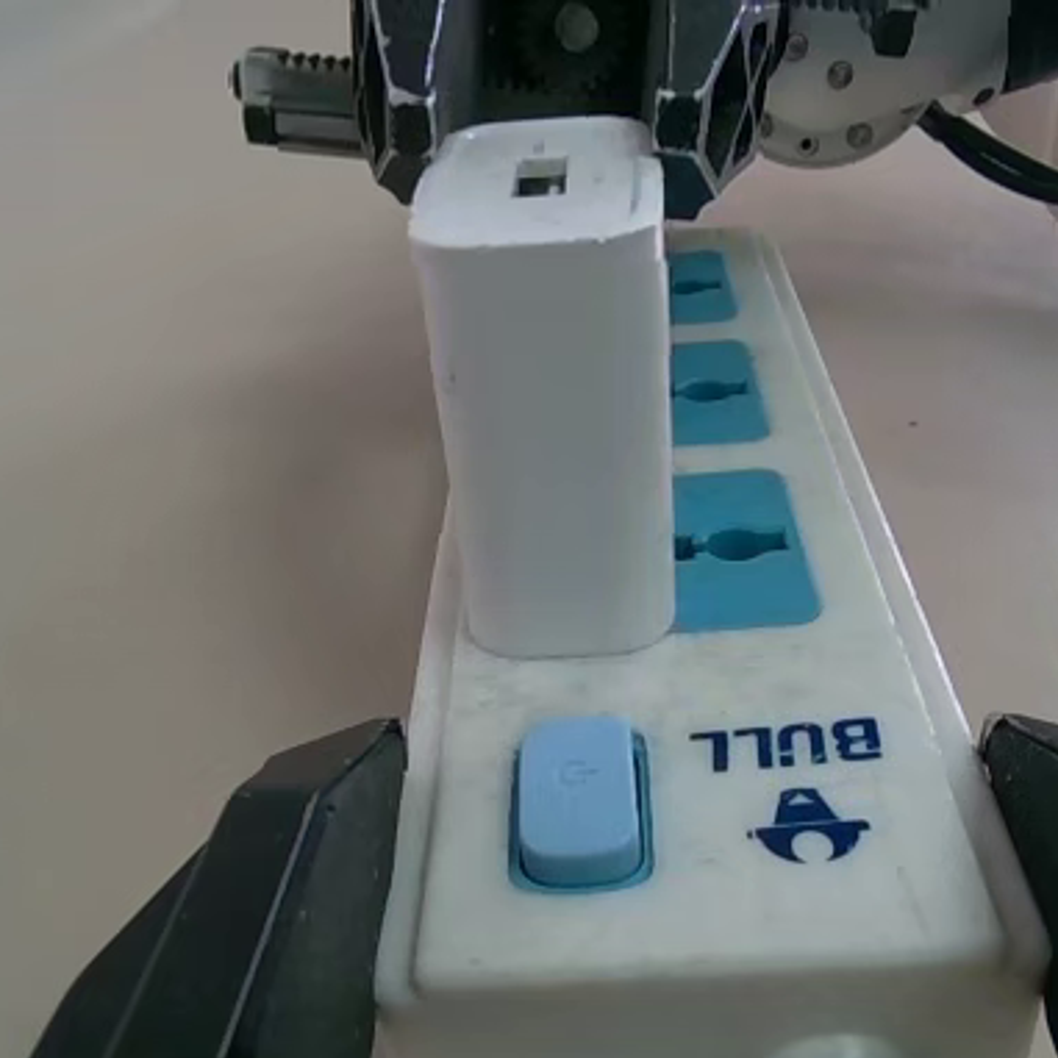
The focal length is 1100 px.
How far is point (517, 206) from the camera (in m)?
0.098
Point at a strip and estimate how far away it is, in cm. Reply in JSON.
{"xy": [809, 753], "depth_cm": 10.8}
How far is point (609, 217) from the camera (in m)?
0.095
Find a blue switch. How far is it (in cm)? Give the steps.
Location: (578, 806)
Endpoints: (512, 803), (645, 803)
Apparent span = 645 - 512 = 133 px
True span ≈ 1.2 cm
Distance from the camera = focal length × true span / apparent span = 1100 × 1.2 / 133 = 9.9 cm
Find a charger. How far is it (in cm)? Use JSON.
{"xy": [545, 390], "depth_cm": 10.2}
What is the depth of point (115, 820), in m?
0.146
